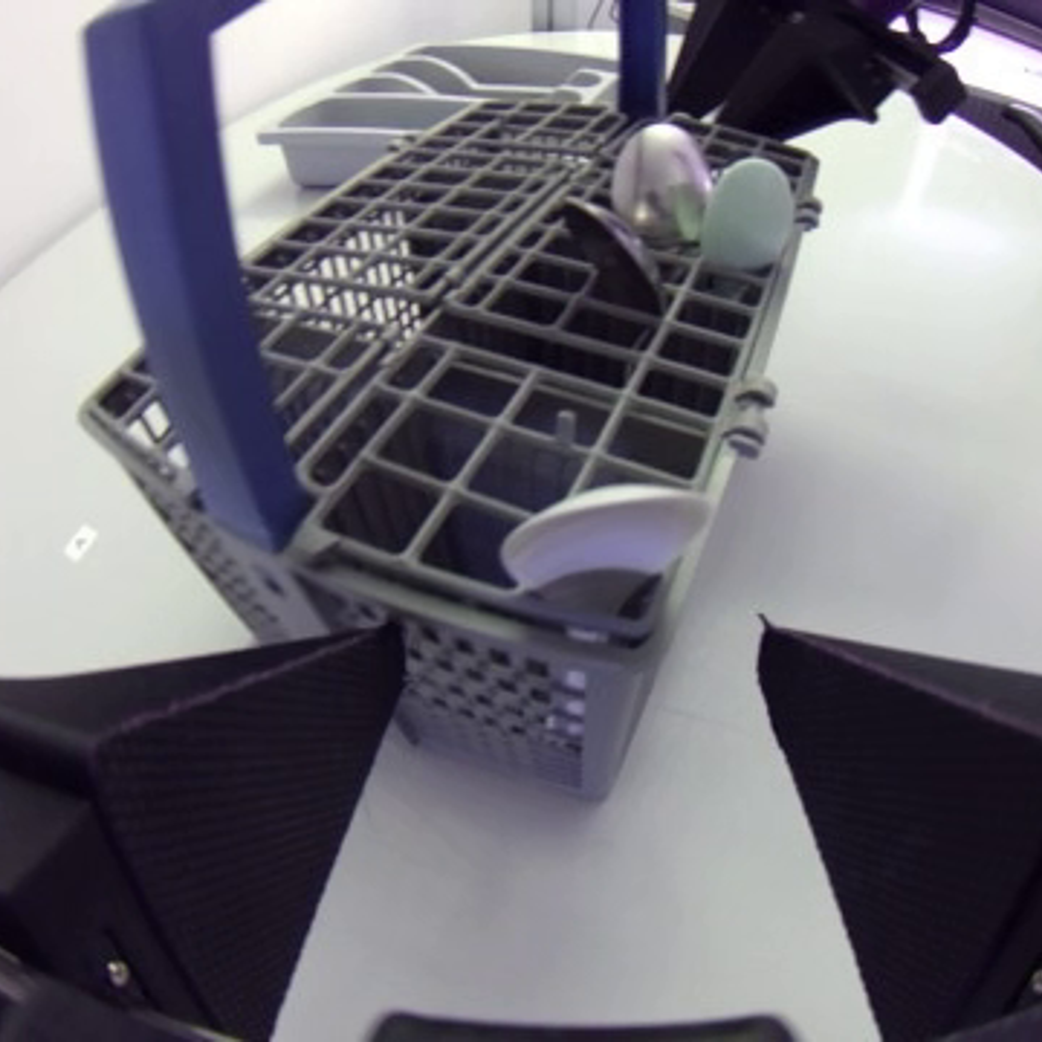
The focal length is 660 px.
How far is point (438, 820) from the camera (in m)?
0.180
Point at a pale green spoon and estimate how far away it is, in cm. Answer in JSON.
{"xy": [748, 206], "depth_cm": 14.4}
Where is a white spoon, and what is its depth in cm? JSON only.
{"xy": [606, 548], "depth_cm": 8.8}
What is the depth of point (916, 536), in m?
0.252
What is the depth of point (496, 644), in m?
0.096
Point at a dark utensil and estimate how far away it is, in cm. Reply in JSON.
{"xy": [623, 264], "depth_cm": 13.3}
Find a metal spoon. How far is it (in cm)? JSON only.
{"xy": [658, 180], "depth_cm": 15.6}
